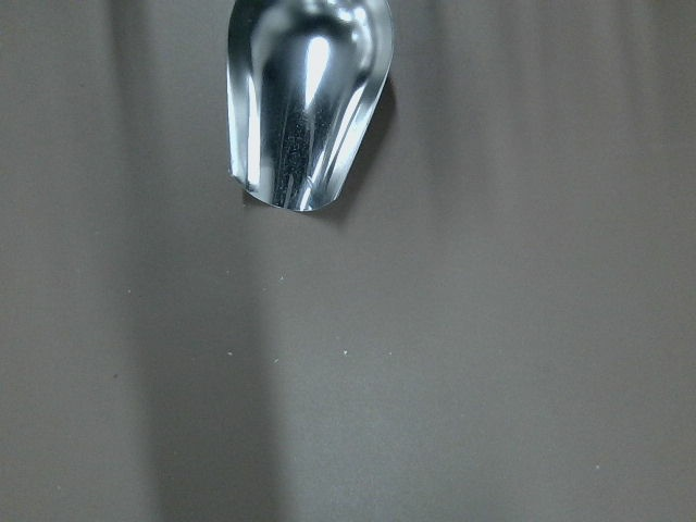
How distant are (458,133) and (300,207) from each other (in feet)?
0.375

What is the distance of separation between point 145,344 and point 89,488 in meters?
0.106

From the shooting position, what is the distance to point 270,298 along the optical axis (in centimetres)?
33.4

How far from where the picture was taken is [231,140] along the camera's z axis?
31.2cm

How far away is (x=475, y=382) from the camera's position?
1.103 ft

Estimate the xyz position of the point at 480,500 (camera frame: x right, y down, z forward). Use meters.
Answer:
(0.088, 0.163, 0.339)

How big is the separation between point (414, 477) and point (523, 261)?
16.2 cm

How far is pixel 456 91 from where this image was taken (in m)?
0.329

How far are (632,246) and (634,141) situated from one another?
6.9 cm

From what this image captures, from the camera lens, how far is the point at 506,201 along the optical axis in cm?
33.2

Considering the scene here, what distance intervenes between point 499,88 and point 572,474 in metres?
0.263

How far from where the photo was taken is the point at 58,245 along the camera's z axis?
1.092ft

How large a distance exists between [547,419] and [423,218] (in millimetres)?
159

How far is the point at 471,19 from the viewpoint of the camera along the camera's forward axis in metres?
0.328

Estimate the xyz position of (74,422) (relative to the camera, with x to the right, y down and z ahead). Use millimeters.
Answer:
(-185, 110, 337)

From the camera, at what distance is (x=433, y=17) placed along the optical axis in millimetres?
328

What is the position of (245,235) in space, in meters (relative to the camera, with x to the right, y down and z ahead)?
(-0.069, -0.016, 0.333)

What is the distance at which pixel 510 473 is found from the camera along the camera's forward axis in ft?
1.111
